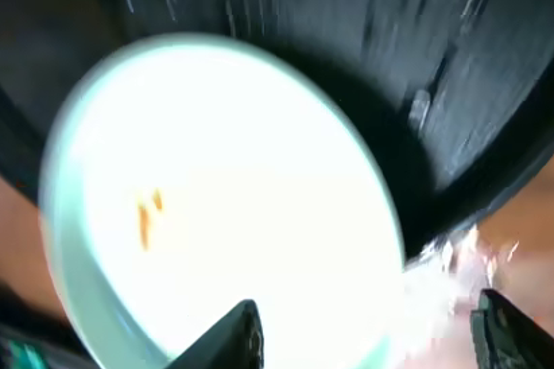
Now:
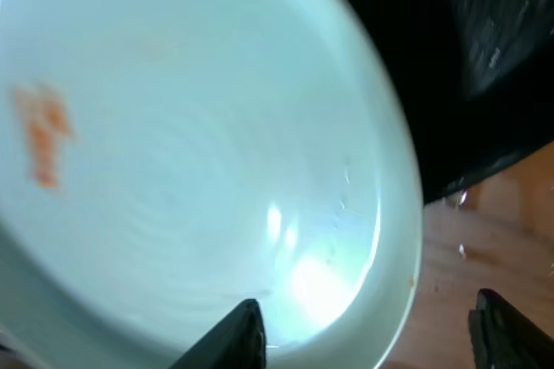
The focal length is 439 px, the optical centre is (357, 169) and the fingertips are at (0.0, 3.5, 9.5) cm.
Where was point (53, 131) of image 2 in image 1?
[153, 210]
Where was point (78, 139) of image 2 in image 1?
[168, 214]
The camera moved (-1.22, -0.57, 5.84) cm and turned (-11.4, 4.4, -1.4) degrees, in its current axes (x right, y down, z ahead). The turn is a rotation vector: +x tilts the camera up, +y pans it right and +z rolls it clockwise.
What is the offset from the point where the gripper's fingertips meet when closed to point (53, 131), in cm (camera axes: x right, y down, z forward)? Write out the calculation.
Same point in image 1: (153, 210)
Lens distortion: small
Without the rotation = (153, 210) rotated by (11.4, -4.4, 1.4) degrees = (110, 117)
Parallax in x = 110 - 53 = 57 px
Pixels from centre = 110 - 357 = -247 px
Depth = (focal length * move right - pixels from centre * move ahead) / parallax = (439 * (-1.22) - (-247) * 5.84) / 57 = (-535.58 - (-1442.48)) / 57 = 906.9 / 57 = 15.9 cm
Right of the camera = (x - centre x) * depth / focal length = (53 - 357) * 15.9 / 439 = -11.0 cm
Down from the camera = (y - centre y) * depth / focal length = (131 - 169) * 15.9 / 439 = -1.4 cm
From the fingertips = (right, down, depth) - fingertips = (-11.0, -1.4, 15.9) - (0.0, 3.5, 9.5) = (-11.0, -4.9, 6.4) cm
Between the fingers? no
